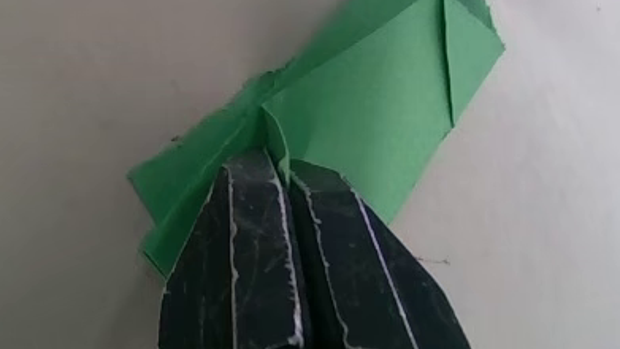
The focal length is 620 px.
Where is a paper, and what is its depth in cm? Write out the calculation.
Pixel: (363, 107)
Edge pixels: (282, 67), (401, 203)
Apparent size = sqrt((401 - 282)^2 + (203 - 67)^2) = 181 px
Real size: about 4.0 cm
Depth = focal length * real size / apparent size = 620 * 4.0 / 181 = 13.7 cm
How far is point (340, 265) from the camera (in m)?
0.07
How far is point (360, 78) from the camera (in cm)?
13.7
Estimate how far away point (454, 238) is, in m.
0.16
